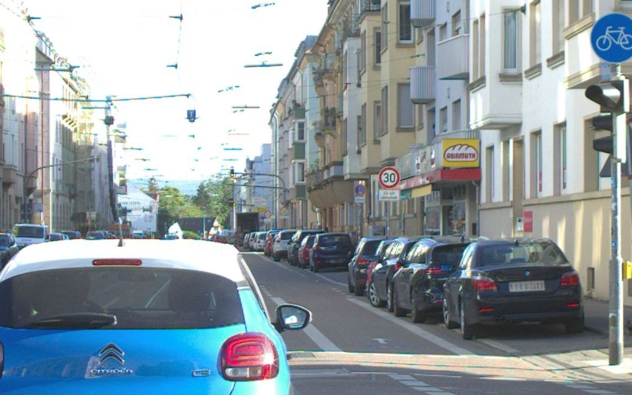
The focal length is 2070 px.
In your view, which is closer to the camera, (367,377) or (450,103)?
(367,377)

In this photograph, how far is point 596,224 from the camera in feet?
144

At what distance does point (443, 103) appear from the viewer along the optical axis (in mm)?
74757

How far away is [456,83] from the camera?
71.5 metres

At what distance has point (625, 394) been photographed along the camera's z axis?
21.0 meters

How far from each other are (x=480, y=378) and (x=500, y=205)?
121ft

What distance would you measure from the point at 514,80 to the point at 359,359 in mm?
26889

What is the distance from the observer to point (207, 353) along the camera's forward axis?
9367 mm

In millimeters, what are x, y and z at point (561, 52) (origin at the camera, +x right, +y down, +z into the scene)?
(5702, -3333, 48460)

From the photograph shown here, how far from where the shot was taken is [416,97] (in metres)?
78.5

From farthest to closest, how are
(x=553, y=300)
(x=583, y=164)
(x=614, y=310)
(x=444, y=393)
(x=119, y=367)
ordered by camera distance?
1. (x=583, y=164)
2. (x=614, y=310)
3. (x=553, y=300)
4. (x=444, y=393)
5. (x=119, y=367)

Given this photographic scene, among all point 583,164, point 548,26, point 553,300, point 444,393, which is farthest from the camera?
point 548,26

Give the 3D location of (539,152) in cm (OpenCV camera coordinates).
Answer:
(571, -113, 5309)

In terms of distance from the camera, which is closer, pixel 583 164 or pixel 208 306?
pixel 208 306

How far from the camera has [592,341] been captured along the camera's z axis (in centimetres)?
2986

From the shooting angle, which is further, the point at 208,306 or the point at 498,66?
the point at 498,66

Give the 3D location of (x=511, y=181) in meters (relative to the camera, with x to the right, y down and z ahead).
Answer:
(5.52, -0.45, 58.71)

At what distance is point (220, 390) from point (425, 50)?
69674mm

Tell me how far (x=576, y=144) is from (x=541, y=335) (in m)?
15.9

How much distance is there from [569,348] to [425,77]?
166 ft

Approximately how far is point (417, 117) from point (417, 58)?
85.9 inches

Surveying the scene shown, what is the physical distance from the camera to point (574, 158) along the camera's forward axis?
47.2m

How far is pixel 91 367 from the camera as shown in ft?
30.5
